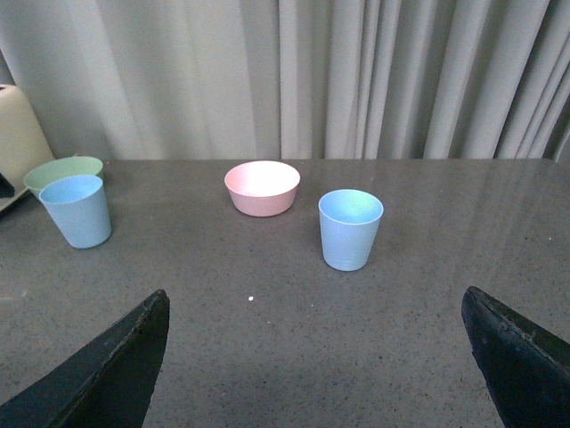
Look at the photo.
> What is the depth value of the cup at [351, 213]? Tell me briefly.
The depth is 473 mm.
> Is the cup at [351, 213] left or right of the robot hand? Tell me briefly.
Should be right.
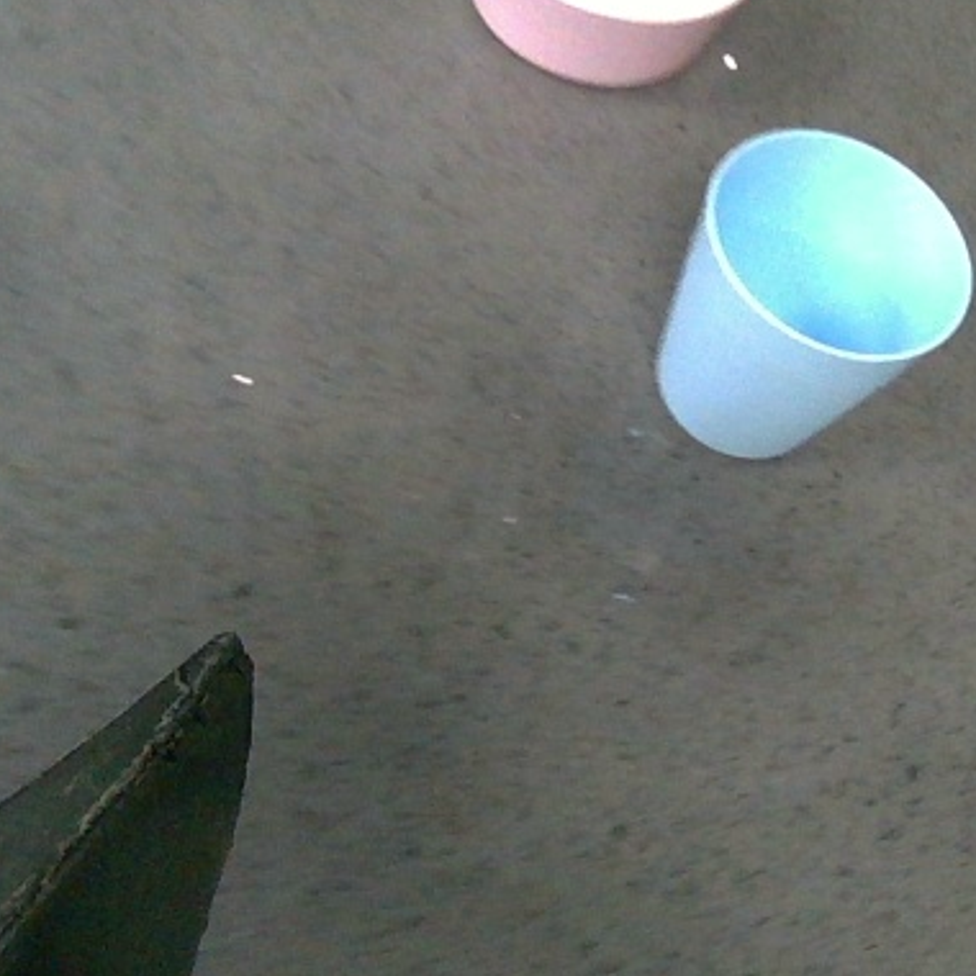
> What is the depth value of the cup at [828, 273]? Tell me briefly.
The depth is 320 mm.
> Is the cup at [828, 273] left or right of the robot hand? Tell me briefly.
Should be right.
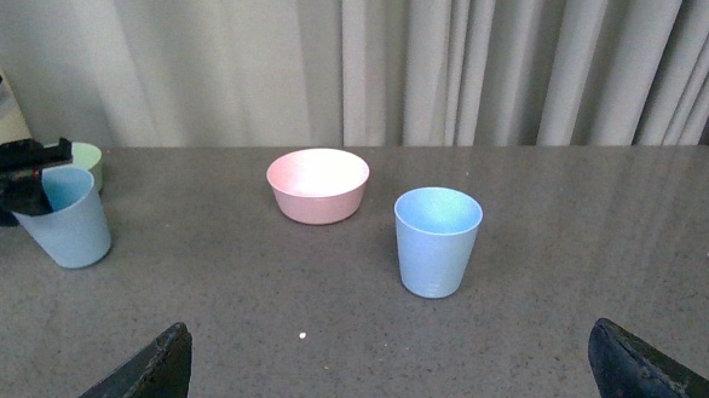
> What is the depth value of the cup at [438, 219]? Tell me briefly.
The depth is 473 mm.
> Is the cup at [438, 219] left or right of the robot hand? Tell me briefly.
Should be right.
